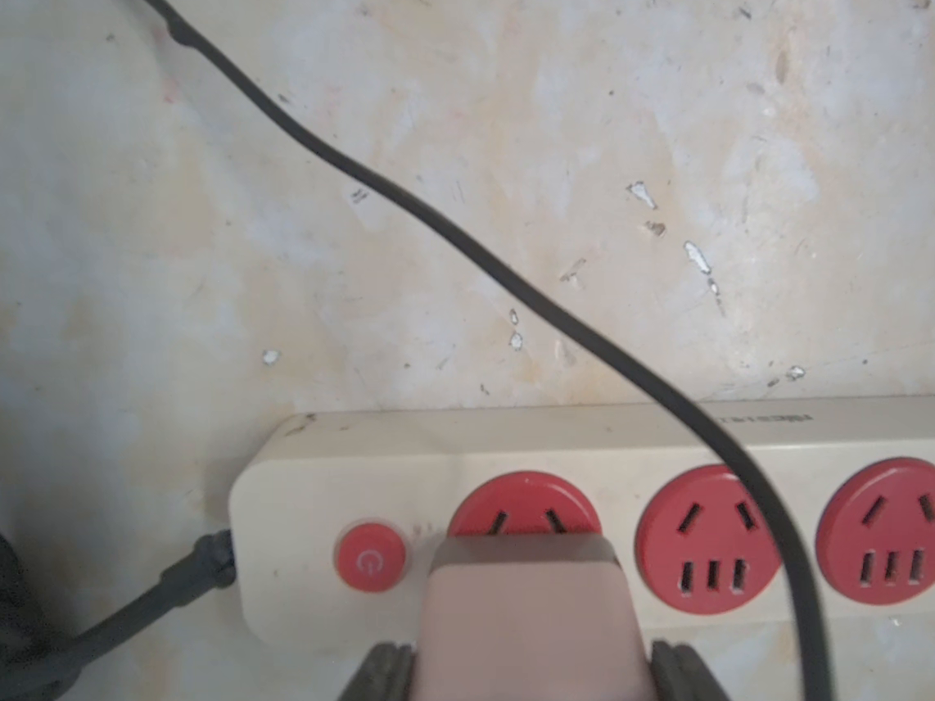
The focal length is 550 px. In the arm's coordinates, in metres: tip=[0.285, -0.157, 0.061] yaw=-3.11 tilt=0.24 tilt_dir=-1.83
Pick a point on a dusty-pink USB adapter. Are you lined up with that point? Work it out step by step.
Dusty-pink USB adapter: at (519, 610)
Going straight down, the gripper lands at: (513, 655)
Offset right in the picture ≈ 0.001 m
Offset up in the picture ≈ 0.011 m
Picture right, in the arm's axes = (cos(yaw), sin(yaw)) = (cos(-3.11), sin(-3.11)) = (-1.000, -0.032)
Picture up, in the arm's axes = (-sin(yaw), cos(yaw)) = (0.032, -1.000)
Move = offset right × picture right + offset up × picture up = 0.001 × (-1.000, -0.032) + 0.011 × (0.032, -1.000) = (-0.001, -0.011) m
Target = tip + move = (0.285, -0.157) + (-0.001, -0.011) = (0.284, -0.168) m
Length of the move = √((-0.001)² + (-0.011)²) = 0.011 m
Lined up (within 0.02 m)? 0.011 < 0.02, so yes
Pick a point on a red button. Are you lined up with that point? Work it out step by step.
Red button: at (370, 558)
Going straight down, the gripper lands at: (513, 655)
Offset right in the picture ≈ -0.028 m
Offset up in the picture ≈ 0.002 m
Picture right, in the arm's axes = (cos(yaw), sin(yaw)) = (cos(-3.11), sin(-3.11)) = (-1.000, -0.032)
Picture up, in the arm's axes = (-sin(yaw), cos(yaw)) = (0.032, -1.000)
Move = offset right × picture right + offset up × picture up = -0.028 × (-1.000, -0.032) + 0.002 × (0.032, -1.000) = (0.028, -0.001) m
Target = tip + move = (0.285, -0.157) + (0.028, -0.001) = (0.313, -0.158) m
Length of the move = √(0.028² + (-0.001)²) = 0.028 m
Lined up (within 0.02 m)? 0.028 ≥ 0.02, so no
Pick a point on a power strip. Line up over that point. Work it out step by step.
Power strip: at (816, 434)
Going straight down, the gripper lands at: (513, 655)
Offset right in the picture ≈ 0.074 m
Offset up in the picture ≈ 0.021 m
Picture right, in the arm's axes = (cos(yaw), sin(yaw)) = (cos(-3.11), sin(-3.11)) = (-1.000, -0.032)
Picture up, in the arm's axes = (-sin(yaw), cos(yaw)) = (0.032, -1.000)
Move = offset right × picture right + offset up × picture up = 0.074 × (-1.000, -0.032) + 0.021 × (0.032, -1.000) = (-0.073, -0.023) m
Target = tip + move = (0.285, -0.157) + (-0.073, -0.023) = (0.212, -0.180) m
Length of the move = √((-0.073)² + (-0.023)²) = 0.077 m
Already lined up (within 0.02 m)? 0.077 ≥ 0.02, so no
